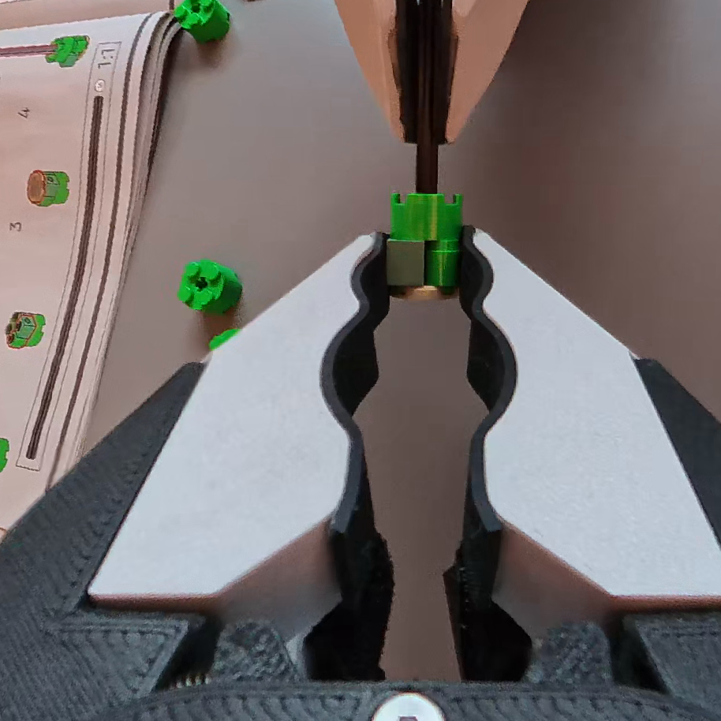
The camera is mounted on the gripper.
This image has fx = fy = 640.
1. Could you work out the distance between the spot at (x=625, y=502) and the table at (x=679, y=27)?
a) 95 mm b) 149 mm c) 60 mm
b)
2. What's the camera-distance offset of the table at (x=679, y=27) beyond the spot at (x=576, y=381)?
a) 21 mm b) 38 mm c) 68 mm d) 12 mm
c)
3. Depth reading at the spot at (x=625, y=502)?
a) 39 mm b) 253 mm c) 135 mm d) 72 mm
d)
